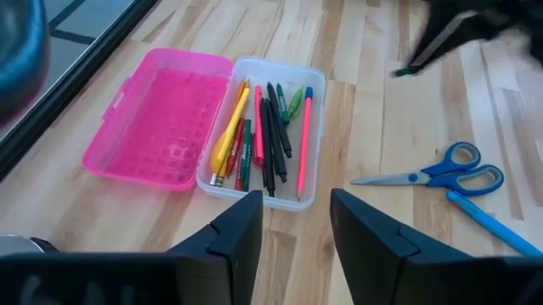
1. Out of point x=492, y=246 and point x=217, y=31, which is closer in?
That would be point x=492, y=246.
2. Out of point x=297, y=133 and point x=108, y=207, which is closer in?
That would be point x=108, y=207.
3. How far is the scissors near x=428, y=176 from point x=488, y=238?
9 cm or so.
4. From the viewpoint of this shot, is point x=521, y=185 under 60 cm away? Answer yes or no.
Yes
